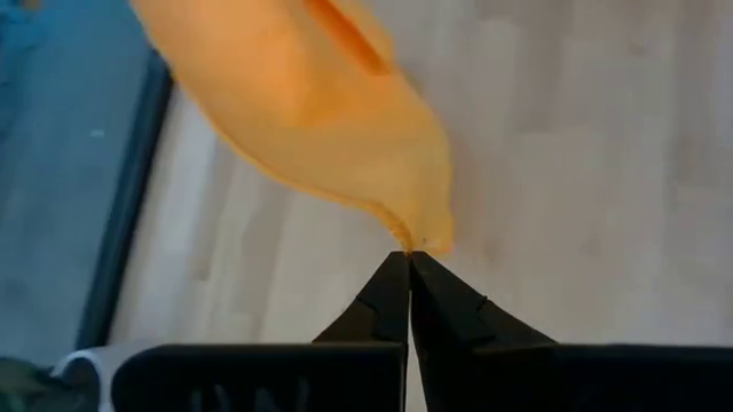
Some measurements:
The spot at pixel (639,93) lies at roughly 34.6 cm from the camera.
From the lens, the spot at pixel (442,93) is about 40.9 cm away.
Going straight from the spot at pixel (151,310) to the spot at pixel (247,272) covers 15.4 cm.
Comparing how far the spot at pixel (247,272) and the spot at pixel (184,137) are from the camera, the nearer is the spot at pixel (247,272).
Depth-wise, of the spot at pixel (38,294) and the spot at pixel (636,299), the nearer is the spot at pixel (636,299).
